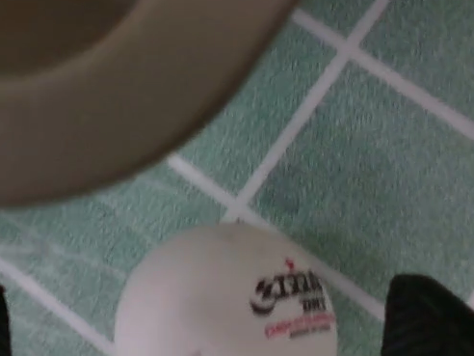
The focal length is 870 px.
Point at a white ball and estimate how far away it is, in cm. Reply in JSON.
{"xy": [224, 314], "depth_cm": 12.9}
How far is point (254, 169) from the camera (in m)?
0.166
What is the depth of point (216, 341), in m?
0.128
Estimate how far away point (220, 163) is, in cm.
16.7
